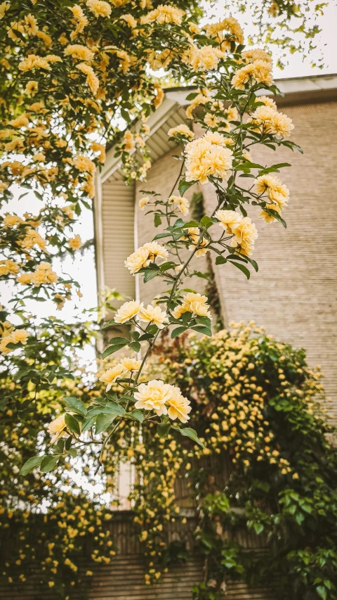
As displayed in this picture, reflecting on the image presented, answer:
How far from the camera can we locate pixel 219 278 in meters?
6.23

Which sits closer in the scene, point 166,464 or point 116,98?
point 116,98

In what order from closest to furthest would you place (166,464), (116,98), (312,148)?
(116,98), (166,464), (312,148)

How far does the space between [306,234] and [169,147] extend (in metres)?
3.33

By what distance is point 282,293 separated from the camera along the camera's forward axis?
630 centimetres

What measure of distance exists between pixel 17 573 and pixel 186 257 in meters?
4.85

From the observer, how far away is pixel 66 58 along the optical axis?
9.28 ft

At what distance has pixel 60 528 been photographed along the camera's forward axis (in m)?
3.47

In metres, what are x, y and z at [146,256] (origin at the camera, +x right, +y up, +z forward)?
(-0.09, 0.17, 1.59)

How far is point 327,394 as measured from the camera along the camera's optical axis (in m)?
5.57

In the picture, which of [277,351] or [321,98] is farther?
[321,98]

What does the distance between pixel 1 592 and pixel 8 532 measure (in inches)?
20.0

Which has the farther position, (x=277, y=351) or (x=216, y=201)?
(x=216, y=201)

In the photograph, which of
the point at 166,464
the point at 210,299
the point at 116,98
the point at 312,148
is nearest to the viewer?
the point at 116,98

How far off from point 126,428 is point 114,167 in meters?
6.22

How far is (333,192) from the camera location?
7.48m

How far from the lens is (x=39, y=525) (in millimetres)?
3500

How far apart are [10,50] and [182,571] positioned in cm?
486

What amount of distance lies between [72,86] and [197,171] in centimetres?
160

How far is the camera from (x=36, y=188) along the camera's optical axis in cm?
316

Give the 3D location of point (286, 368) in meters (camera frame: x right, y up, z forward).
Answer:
(1.33, -0.77, 4.57)

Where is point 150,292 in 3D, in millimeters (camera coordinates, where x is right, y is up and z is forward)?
(-341, 134, 7750)

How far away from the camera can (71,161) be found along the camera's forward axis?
10.5ft
